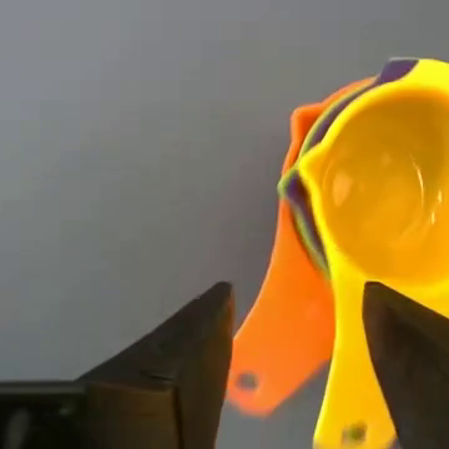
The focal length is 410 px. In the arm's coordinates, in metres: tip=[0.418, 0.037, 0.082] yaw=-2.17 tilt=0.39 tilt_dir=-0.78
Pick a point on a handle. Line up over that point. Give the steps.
Handle: at (354, 417)
Going straight down, the gripper lands at: (281, 282)
Gap right in the picture ≈ 0.027 m
Gap up in the picture ≈ -0.050 m
Picture right, in the arm's axes = (cos(yaw), sin(yaw)) = (cos(-2.17), sin(-2.17)) = (-0.564, -0.826)
Picture up, in the arm's axes = (-sin(yaw), cos(yaw)) = (0.826, -0.564)
Move = gap right · picture right + gap up · picture up = 0.027 · (-0.564, -0.826) + (-0.050) · (0.826, -0.564) = (-0.057, 0.006) m
New position = tip + move = (0.418, 0.037) + (-0.057, 0.006) = (0.361, 0.043) m
Distance to move = √((-0.057)² + 0.006²) = 0.057 m
Already lined up (within 0.02 m)? 0.057 ≥ 0.02, so no
